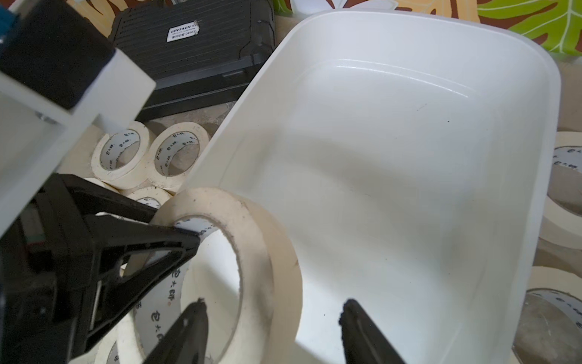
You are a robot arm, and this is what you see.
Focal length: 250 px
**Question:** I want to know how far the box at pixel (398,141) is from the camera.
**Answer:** Approx. 14.9 inches.

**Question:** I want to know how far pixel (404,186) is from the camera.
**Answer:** Approx. 13.8 inches.

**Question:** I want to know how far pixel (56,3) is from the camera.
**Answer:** Approx. 3.0 inches.

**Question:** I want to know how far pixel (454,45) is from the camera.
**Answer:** Approx. 13.8 inches.

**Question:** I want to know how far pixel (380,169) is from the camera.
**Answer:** Approx. 14.4 inches.

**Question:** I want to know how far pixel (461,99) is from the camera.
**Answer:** Approx. 15.1 inches.

